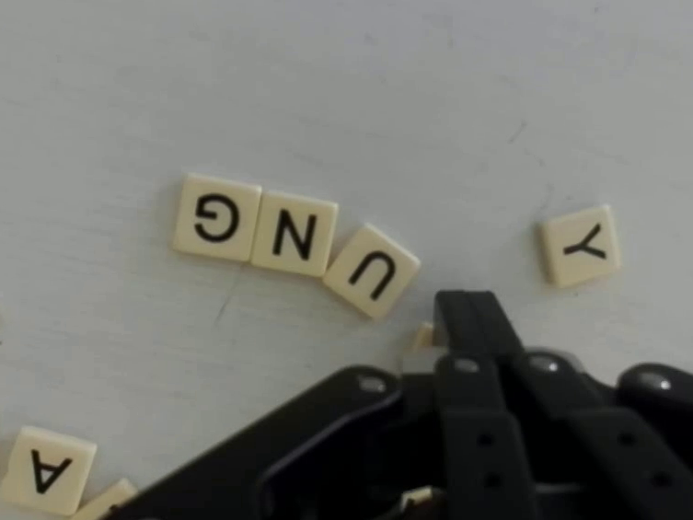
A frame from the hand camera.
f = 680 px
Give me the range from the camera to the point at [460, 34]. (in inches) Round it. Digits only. 7
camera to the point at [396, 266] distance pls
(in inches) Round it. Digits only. 7
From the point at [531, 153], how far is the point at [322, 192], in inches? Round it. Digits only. 2
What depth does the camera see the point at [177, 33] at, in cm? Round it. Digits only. 16
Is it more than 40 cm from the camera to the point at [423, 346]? no
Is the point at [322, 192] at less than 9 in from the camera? yes
